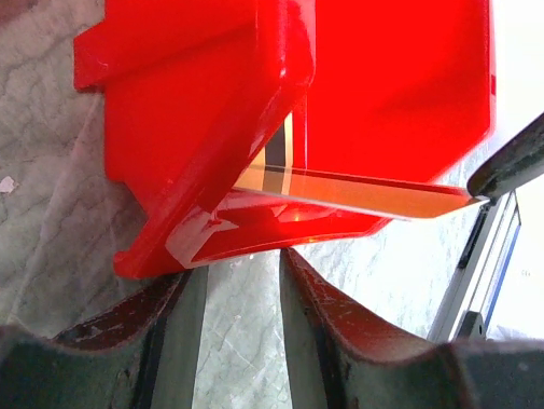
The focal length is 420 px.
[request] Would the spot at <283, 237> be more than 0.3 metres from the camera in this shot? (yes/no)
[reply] No.
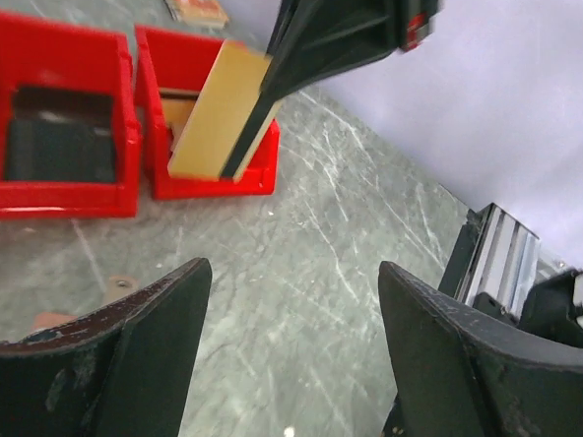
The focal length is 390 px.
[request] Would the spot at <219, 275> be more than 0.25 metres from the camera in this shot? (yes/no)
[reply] Yes.
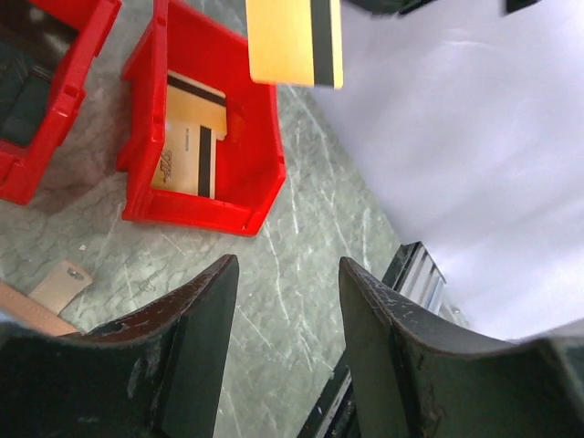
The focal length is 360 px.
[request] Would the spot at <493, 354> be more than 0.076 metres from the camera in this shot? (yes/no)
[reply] No.
